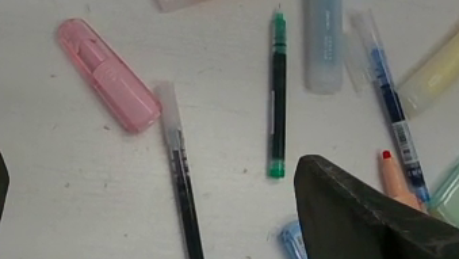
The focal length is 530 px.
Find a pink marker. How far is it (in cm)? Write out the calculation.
Location: (125, 94)
Opposite edges: (66, 20), (150, 125)
Span in the image = √((150 − 66)² + (125 − 20)²) = 134 px
Actual span ≈ 8.6 cm
Depth = focal length × actual span ÷ span in the image = 530 × 8.6 ÷ 134 = 34.0 cm
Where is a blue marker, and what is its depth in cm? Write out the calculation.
Location: (362, 19)
Opposite edges: (360, 13), (426, 203)
Span in the image = √((426 − 360)² + (203 − 13)²) = 201 px
Actual span ≈ 14.3 cm
Depth = focal length × actual span ÷ span in the image = 530 × 14.3 ÷ 201 = 37.7 cm
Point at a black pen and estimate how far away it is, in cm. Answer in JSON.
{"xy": [172, 128], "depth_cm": 34.0}
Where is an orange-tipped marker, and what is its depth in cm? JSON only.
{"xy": [396, 171], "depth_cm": 36.3}
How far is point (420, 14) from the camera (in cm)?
40.7
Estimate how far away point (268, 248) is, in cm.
34.1
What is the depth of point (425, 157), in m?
0.38
